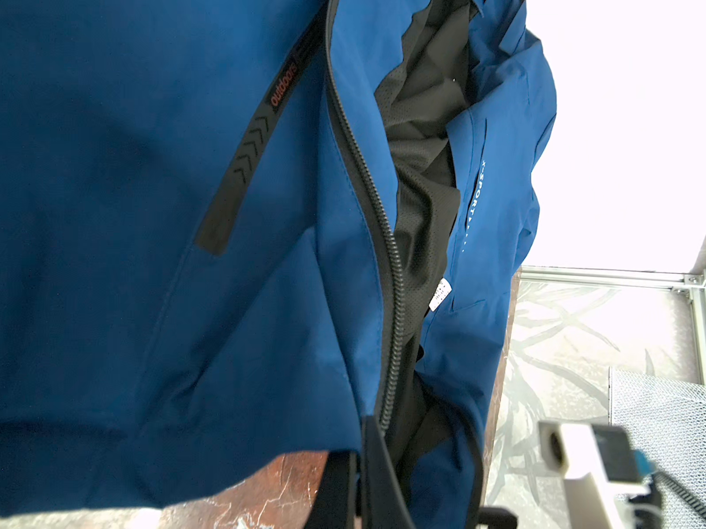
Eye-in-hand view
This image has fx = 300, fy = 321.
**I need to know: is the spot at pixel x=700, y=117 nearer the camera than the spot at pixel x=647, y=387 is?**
Yes.

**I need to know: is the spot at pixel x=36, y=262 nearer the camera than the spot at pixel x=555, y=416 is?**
Yes.

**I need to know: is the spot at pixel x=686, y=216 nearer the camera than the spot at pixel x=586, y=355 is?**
Yes.

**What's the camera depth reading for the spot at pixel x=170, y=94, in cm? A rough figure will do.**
11

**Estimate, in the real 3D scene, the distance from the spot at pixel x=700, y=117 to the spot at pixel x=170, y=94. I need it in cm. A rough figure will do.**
72

